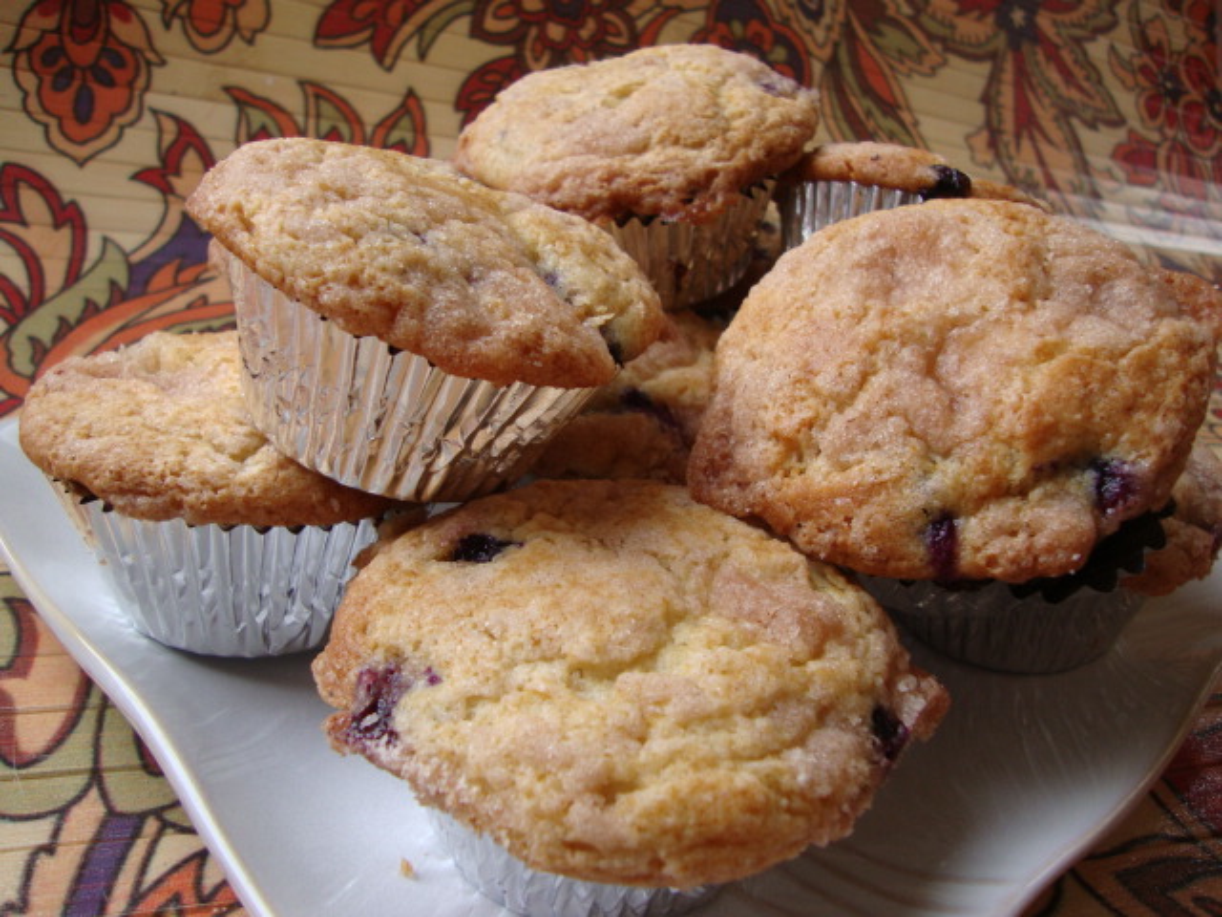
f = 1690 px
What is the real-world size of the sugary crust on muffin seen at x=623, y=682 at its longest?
approximately 8.7cm
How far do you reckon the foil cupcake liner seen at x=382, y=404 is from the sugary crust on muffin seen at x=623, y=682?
approximately 5.8cm
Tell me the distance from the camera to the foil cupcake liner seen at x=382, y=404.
approximately 26.1cm
